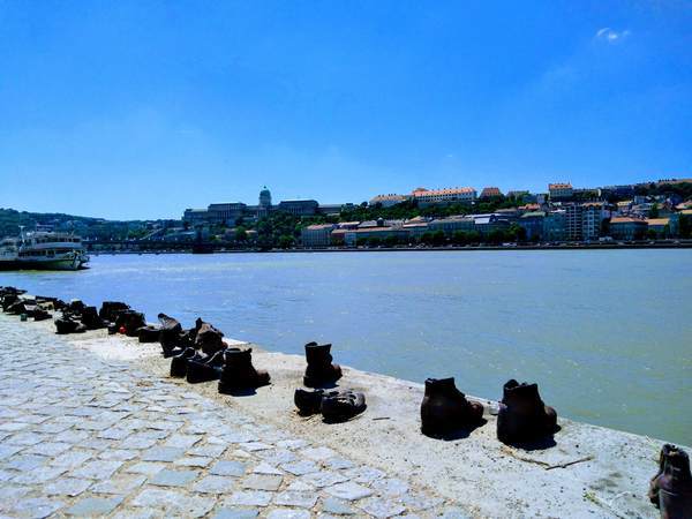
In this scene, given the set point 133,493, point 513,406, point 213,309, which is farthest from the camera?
point 213,309

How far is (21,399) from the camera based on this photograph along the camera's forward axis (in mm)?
6590

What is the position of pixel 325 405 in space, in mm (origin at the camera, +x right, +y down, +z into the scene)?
(-224, 1619, 6051)

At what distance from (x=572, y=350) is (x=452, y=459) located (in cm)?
1006

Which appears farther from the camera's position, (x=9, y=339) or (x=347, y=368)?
(x=9, y=339)

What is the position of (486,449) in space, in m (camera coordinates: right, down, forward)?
(1.29, 1.75, 5.04)

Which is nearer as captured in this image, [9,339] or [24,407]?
[24,407]

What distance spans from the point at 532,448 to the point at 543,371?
6.78 m

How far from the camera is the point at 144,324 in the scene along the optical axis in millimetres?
12602

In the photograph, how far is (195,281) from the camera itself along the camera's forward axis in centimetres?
4800

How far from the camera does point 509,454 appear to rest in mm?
4875

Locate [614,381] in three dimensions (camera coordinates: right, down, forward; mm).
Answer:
(5151, 2338, 10477)

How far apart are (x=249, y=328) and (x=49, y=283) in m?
38.0

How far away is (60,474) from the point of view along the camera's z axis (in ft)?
14.1

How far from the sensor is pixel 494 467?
181 inches

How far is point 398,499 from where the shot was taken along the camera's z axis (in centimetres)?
393

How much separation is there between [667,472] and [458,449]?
1.83 meters

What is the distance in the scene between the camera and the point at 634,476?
170 inches

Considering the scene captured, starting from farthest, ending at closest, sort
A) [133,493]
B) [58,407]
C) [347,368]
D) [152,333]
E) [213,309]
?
[213,309] → [152,333] → [347,368] → [58,407] → [133,493]

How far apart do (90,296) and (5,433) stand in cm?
3230

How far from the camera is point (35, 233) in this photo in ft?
229

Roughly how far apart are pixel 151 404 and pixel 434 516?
3982mm

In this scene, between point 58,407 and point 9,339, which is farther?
point 9,339
